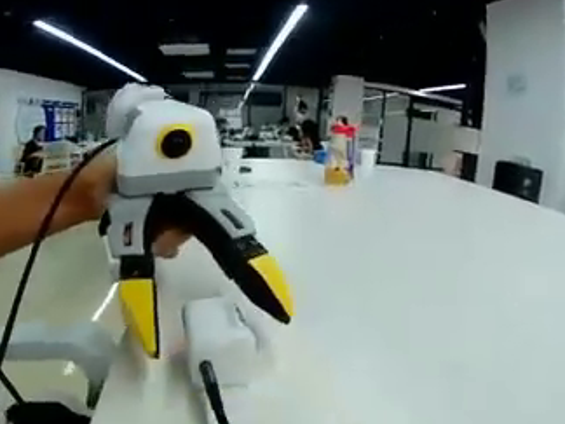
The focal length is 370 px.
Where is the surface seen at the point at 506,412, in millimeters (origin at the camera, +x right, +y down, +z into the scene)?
(133, 112, 163)

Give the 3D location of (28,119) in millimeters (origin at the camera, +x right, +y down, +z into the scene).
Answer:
(-4173, -1748, 4976)

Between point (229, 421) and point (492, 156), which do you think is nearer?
point (229, 421)

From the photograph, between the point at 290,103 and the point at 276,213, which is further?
the point at 290,103

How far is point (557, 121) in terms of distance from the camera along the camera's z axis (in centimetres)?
231.1

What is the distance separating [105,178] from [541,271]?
1.742 ft

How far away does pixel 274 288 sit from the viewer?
9.30 inches

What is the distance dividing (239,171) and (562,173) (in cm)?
260.9

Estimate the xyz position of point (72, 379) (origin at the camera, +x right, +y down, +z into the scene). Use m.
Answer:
(-0.235, 0.173, 0.327)

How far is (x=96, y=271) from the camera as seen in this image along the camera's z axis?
7.466ft

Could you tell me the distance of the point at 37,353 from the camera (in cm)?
32.9

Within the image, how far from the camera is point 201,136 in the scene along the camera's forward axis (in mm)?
234

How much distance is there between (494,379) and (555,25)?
340.4cm

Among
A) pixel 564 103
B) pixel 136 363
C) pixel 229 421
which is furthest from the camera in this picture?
pixel 564 103

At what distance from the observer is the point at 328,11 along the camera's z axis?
4.319 m

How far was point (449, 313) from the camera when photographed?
11.39 inches

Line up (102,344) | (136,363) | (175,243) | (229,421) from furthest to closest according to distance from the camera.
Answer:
(102,344), (175,243), (136,363), (229,421)

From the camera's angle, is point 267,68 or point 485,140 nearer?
point 485,140

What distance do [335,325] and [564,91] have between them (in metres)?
3.135

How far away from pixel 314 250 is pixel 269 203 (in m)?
0.276

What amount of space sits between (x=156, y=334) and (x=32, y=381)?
0.269 metres

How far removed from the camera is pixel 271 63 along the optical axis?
6.233 m

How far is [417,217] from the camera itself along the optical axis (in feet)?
2.211
